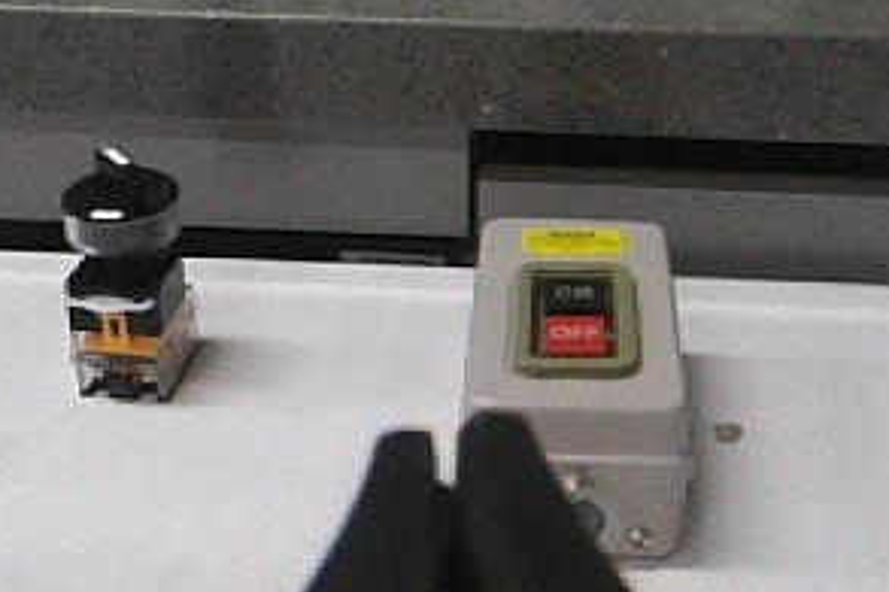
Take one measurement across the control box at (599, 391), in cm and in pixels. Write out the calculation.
Physical size ≈ 5.6 cm
Opposite edges: (465, 391), (687, 391)
Size in pixels = 687 - 465 = 222 px
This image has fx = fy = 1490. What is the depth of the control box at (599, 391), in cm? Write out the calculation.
Depth = focal length · physical size / size in pixels = 1490 · 5.6 / 222 = 37.6 cm
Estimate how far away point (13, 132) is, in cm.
53.3
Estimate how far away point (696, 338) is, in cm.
49.1
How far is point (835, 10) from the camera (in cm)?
49.9
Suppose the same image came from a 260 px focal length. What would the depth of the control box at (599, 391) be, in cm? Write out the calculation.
Depth = focal length · physical size / size in pixels = 260 · 5.6 / 222 = 6.6 cm
